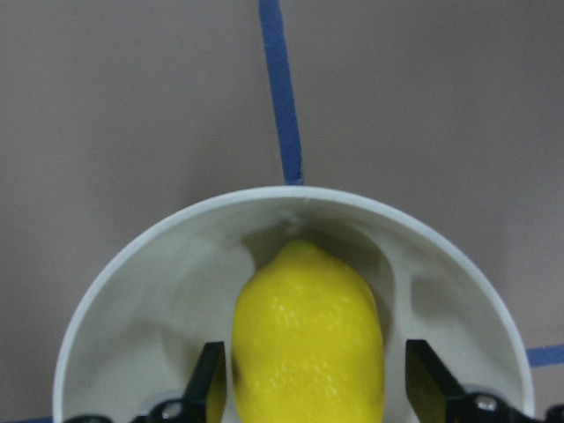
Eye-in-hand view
In this picture, how far from the camera is point 242,15? Answer: 184 millimetres.
Estimate the camera's range to point 116,204. Answer: 196 millimetres.
Length of the straight line joining point 242,15 and point 233,352? Answer: 143 millimetres.
From point 90,157, how far is point 116,204? Answer: 25 millimetres.
For this image, is the camera closer to point 233,352 or not, when compared with point 317,241? Answer yes or no. Answer: Yes.
Estimate, in the real 3D scene, the distance from point 419,129 to point 317,241. Answer: 69 millimetres.
